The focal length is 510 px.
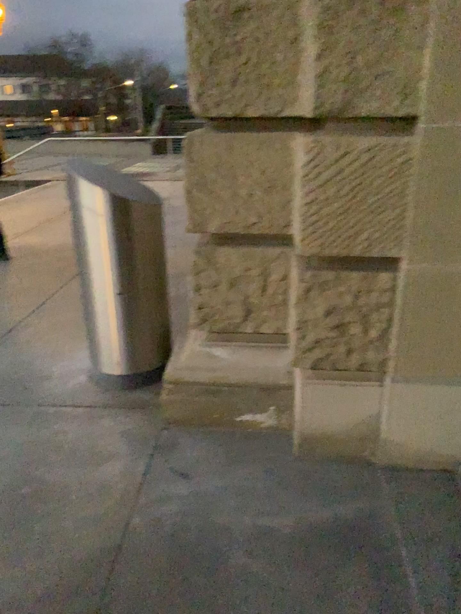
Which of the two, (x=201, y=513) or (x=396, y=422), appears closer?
(x=201, y=513)

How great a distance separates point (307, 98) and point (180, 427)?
5.44 ft

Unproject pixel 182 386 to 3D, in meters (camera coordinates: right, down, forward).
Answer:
(-0.24, 0.43, 2.57)

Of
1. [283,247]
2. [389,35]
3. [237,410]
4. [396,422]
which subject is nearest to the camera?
[389,35]

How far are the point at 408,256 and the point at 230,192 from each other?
0.83m

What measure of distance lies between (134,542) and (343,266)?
1.34 m

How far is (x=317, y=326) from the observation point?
2.12 m

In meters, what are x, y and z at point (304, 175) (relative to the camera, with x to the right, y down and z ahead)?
(0.28, -0.47, 1.92)

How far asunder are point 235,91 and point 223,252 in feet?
2.31

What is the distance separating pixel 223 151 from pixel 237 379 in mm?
1094

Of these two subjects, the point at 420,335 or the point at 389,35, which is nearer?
the point at 389,35

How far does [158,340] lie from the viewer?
3.02m

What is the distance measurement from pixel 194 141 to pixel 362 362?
123 centimetres

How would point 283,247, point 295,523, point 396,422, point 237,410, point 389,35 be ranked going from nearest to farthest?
point 389,35 < point 295,523 < point 396,422 < point 283,247 < point 237,410

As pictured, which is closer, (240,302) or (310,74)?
(310,74)

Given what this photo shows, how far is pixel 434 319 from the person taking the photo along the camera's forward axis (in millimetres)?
2041

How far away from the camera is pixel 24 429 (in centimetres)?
263

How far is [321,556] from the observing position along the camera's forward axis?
1859 mm

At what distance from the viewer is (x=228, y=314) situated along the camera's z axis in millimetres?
2521

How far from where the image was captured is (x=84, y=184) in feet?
8.70

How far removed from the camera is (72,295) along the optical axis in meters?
4.49

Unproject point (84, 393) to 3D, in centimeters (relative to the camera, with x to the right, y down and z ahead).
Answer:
(-84, 54, 294)

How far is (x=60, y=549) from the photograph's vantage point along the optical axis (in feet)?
6.23
